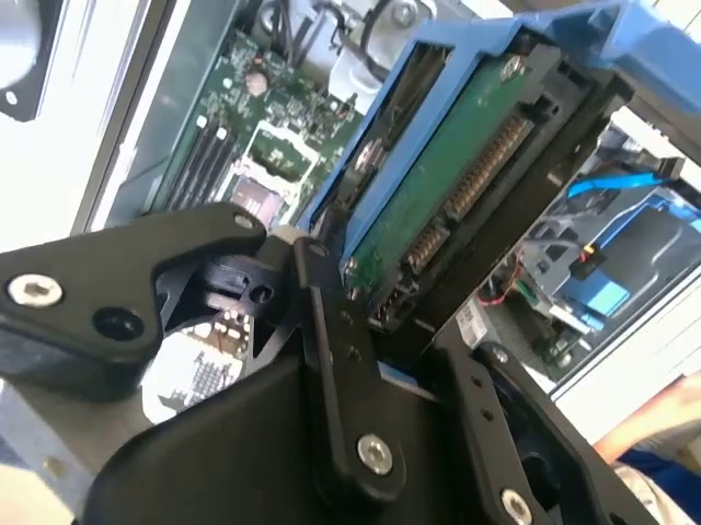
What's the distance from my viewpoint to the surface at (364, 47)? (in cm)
~32.1 centimetres
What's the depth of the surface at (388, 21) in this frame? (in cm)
~31.7 centimetres
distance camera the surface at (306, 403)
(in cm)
~7.9 centimetres
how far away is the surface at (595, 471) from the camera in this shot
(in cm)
~9.0 centimetres
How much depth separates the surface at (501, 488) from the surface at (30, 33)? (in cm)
~33.1 centimetres
